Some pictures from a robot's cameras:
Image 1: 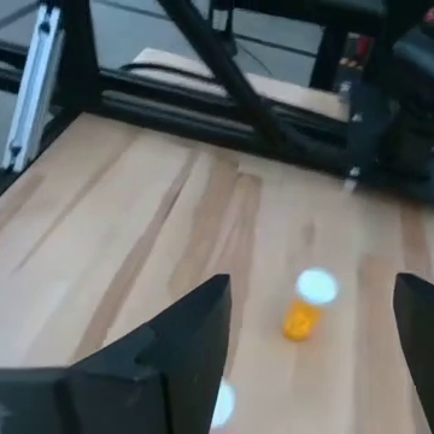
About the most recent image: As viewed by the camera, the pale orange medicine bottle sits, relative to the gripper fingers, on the right.
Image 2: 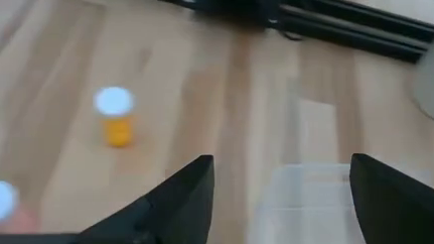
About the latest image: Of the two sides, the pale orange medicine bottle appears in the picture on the left.
